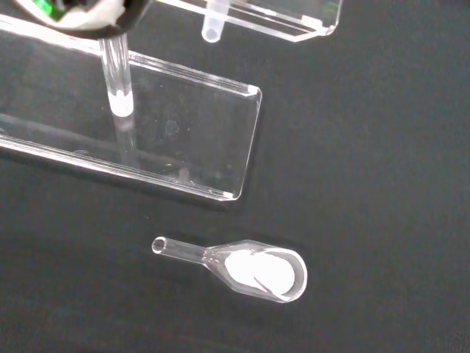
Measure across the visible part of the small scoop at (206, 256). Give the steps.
Actual span ≈ 10.9 cm
Endpoints: (152, 243), (307, 281)
Span in the image = √((307 − 152)² + (281 − 243)²) = 160 px
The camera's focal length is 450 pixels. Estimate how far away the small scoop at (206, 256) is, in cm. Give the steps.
Depth = focal length × actual span ÷ span in the image = 450 × 10.9 ÷ 160 = 30.7 cm
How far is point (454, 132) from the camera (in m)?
0.386
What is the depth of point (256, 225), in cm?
32.8
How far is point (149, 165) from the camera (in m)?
0.326
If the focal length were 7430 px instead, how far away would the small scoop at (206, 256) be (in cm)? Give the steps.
Depth = focal length × actual span ÷ span in the image = 7430 × 10.9 ÷ 160 = 506.2 cm
